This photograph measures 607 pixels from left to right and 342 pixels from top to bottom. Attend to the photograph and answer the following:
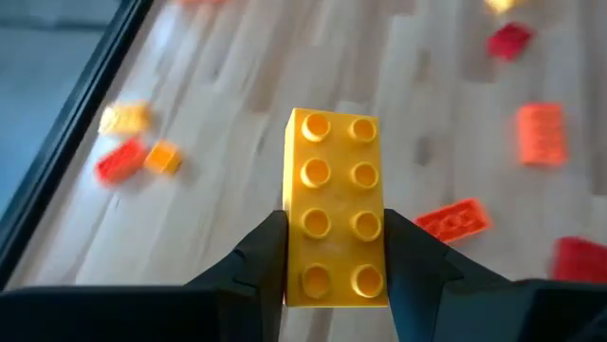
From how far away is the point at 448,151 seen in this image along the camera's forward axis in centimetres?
33.7

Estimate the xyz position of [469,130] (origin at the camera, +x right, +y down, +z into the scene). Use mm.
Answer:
(183, -48, 341)

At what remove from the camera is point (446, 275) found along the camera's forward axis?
6.4 centimetres

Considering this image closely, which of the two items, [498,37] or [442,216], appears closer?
[442,216]

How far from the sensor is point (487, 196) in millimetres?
312

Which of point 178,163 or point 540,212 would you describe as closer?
point 540,212

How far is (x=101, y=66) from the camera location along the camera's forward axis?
0.474 metres

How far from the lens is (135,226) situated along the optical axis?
382 millimetres

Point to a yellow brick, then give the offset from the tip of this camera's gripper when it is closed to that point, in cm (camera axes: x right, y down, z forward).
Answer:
[336,209], offset (-0.1, -0.8, -1.3)

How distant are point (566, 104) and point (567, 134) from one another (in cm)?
3.8

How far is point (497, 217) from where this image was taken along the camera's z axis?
0.304 meters

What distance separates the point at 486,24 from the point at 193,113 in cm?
40.1

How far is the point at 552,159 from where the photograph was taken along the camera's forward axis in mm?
296

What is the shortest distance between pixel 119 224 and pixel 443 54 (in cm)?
46.2

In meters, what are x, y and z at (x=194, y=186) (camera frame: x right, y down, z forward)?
(-0.139, 0.016, 0.385)

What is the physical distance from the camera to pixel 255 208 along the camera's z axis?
1.176 ft

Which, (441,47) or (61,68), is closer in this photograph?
(441,47)

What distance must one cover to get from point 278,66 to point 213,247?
0.253 metres
